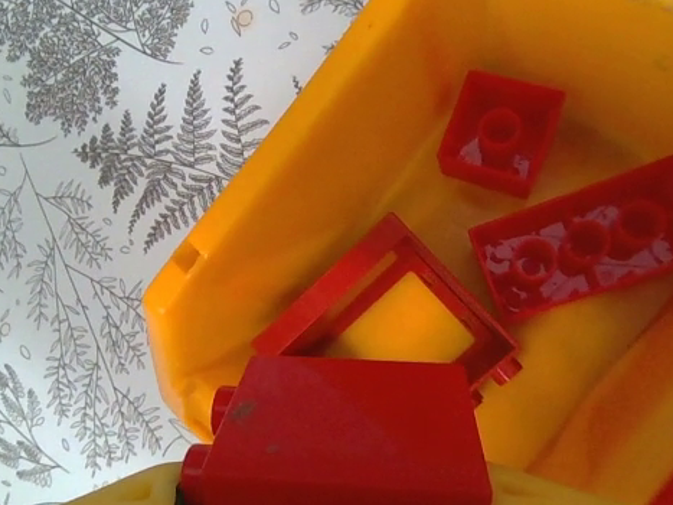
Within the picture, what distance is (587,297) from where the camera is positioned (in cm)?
17.5

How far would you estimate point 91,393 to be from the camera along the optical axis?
23.8 cm

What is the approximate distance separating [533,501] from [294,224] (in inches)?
4.34

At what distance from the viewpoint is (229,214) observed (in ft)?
0.482

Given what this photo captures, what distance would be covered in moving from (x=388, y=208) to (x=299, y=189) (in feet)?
0.196

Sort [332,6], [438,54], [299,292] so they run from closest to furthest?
[438,54]
[299,292]
[332,6]

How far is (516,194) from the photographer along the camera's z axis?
19.3 cm

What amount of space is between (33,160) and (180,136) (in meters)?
0.081

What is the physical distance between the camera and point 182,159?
0.806 feet

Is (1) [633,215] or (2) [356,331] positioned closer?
(1) [633,215]

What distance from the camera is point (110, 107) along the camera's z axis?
10.29 inches

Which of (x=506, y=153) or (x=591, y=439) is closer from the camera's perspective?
(x=591, y=439)

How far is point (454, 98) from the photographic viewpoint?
0.657 feet

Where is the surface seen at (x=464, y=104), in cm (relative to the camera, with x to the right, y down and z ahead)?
(4.2, -4.8, 18.9)

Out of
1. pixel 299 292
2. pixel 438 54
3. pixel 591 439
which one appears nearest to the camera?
pixel 591 439

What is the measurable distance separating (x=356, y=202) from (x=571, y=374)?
0.092 meters

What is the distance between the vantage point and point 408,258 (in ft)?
0.641

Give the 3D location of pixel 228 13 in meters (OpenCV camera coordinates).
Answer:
(-0.048, -0.106, 0.252)

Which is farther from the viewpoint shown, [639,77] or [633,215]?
[633,215]

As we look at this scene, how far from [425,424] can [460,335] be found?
123mm

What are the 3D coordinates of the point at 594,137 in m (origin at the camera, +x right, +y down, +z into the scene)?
(0.087, -0.038, 0.193)

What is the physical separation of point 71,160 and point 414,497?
9.75 inches

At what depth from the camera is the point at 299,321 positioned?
0.181 meters
